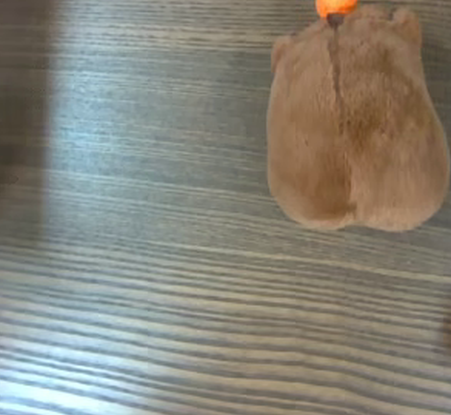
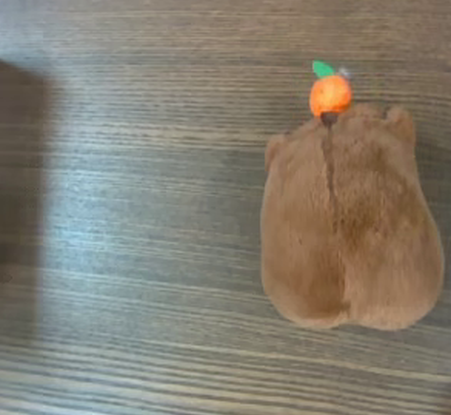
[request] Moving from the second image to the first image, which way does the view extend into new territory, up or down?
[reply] down
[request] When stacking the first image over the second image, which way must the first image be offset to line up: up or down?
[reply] down
